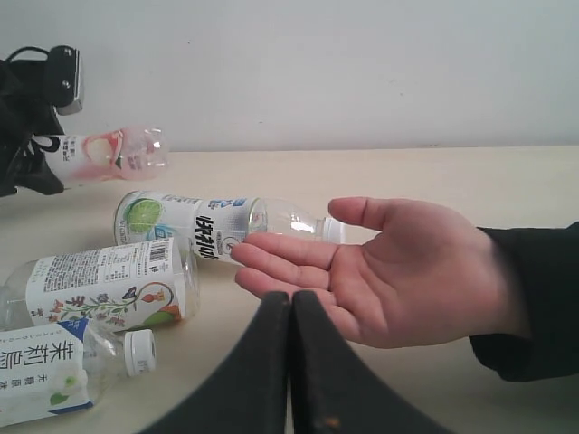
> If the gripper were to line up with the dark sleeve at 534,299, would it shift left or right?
Right
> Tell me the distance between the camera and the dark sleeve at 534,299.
214 millimeters
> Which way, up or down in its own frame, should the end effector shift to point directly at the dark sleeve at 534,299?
Down
